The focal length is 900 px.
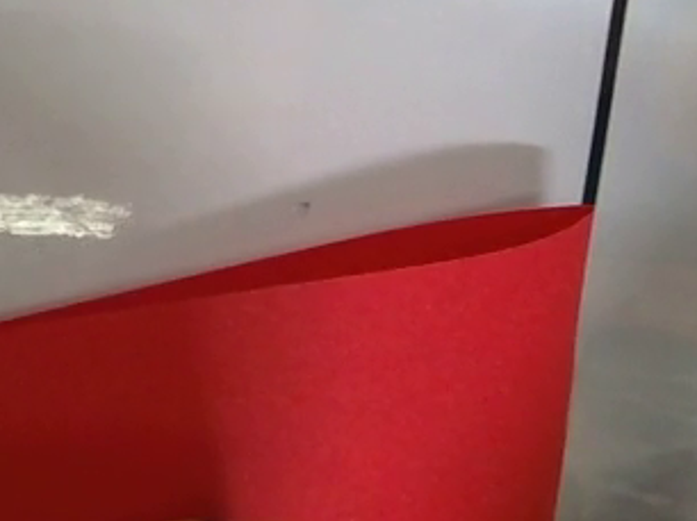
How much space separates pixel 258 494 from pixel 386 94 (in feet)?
0.153

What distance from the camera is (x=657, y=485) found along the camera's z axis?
6.56 inches

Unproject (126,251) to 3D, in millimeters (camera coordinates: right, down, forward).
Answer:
(-21, -1, 83)

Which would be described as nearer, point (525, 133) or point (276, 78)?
point (276, 78)

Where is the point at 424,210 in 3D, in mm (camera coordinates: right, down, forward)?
(9, -6, 112)

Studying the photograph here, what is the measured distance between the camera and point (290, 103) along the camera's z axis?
9.4 centimetres

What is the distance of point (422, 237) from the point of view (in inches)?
4.35

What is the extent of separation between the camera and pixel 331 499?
10.4cm

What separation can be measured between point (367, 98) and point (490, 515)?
6.1 centimetres

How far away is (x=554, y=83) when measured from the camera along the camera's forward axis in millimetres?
126

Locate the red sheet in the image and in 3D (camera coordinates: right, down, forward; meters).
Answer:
(374, 390), at (0.003, 0.015, 0.106)

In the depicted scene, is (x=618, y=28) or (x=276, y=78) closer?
(x=276, y=78)

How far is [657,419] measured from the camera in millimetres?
163

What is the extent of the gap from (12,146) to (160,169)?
0.015 m

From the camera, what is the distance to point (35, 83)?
7.3 centimetres

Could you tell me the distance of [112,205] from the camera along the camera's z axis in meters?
0.081

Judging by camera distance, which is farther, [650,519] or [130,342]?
[650,519]

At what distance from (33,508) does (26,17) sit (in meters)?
0.043
